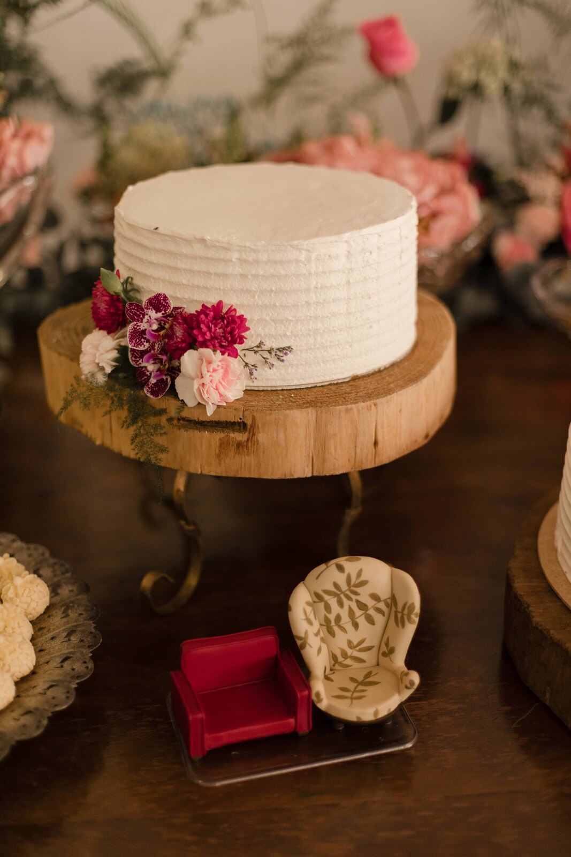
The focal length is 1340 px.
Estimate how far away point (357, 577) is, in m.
0.85
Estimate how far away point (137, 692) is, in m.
0.89
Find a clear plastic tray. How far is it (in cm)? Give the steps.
Pixel: (299, 749)
Edge pixels: (184, 766), (415, 730)
Size in pixels = sqrt((415 - 184)^2 + (766 - 730)^2) = 234 px
Actual size: about 14.6 cm
Depth = focal length * actual size / size in pixels = 1340 * 14.6 / 234 = 83.6 cm
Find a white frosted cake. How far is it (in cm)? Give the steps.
Pixel: (282, 259)
Edge pixels: (117, 205), (415, 302)
Size in pixels = sqrt((415 - 117)^2 + (302 - 205)^2) = 313 px
Actual size: about 20.9 cm
Depth = focal length * actual size / size in pixels = 1340 * 20.9 / 313 = 89.5 cm
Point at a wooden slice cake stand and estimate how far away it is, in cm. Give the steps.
Pixel: (278, 422)
Edge pixels: (66, 422), (449, 411)
Size in pixels = sqrt((449 - 66)^2 + (422 - 411)^2) = 383 px
Actual size: about 25.6 cm
Depth = focal length * actual size / size in pixels = 1340 * 25.6 / 383 = 89.6 cm
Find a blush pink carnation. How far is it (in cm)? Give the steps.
Pixel: (209, 379)
Edge pixels: (177, 377), (245, 381)
Size in pixels = sqrt((245 - 177)^2 + (381 - 377)^2) = 68 px
Actual size: about 4.3 cm
Depth = focal length * actual size / size in pixels = 1340 * 4.3 / 68 = 84.7 cm
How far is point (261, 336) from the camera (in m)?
0.88
